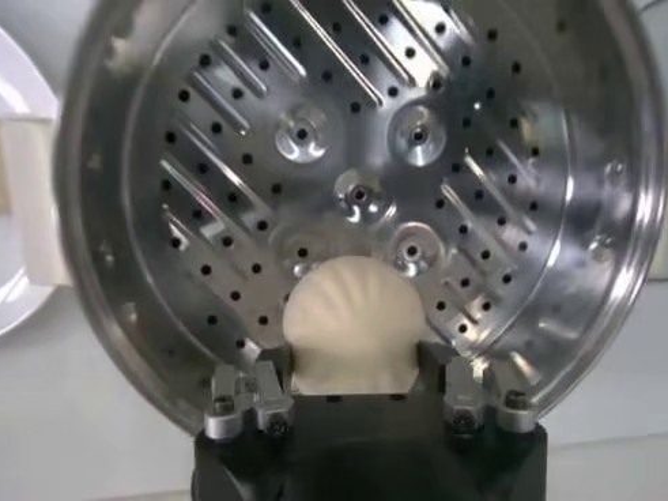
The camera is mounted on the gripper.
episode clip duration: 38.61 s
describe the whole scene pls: A gripper is at a pale, bun-like item with a ridged top, over a round, shiny pan with holes and raised ribs. The pan sits on a white surface, and part of a white round dish shows at the left edge.
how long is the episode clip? 38.61 s
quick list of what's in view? Gripper, pale bun-like item, round perforated pan, part of a white dish, white surface
Estimate the distance from the camera to the baozi at x=355, y=320. Give it in inches. ~9.1 inches.
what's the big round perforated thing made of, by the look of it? Shiny metal, likely stainless steel
